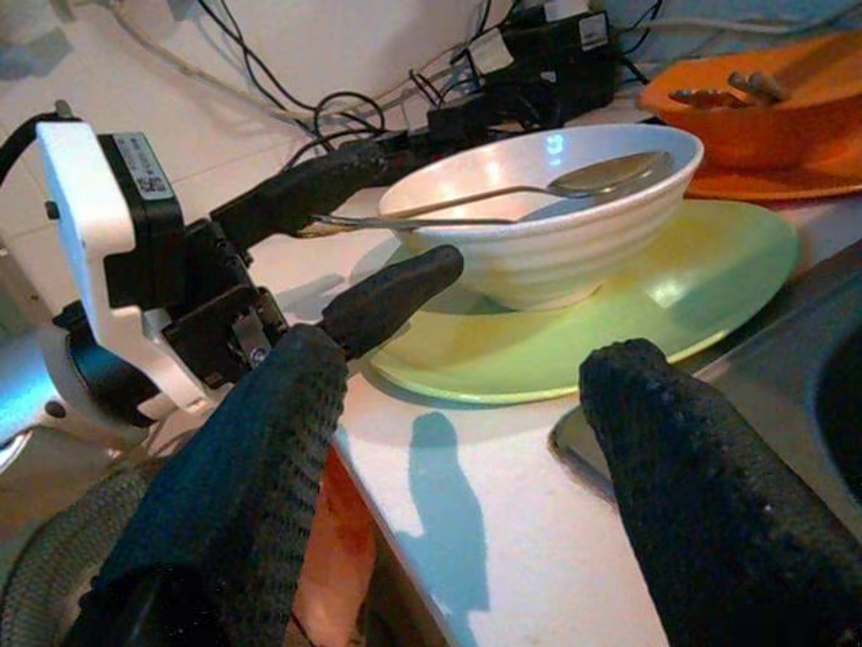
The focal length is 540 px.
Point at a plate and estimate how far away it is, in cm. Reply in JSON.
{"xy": [722, 256], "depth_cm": 26.8}
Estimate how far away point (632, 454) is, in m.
0.08
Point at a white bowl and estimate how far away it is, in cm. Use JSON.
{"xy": [543, 263], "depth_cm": 22.6}
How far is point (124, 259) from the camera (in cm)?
14.4
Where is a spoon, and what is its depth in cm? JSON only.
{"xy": [612, 175], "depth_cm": 28.1}
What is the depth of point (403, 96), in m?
0.77
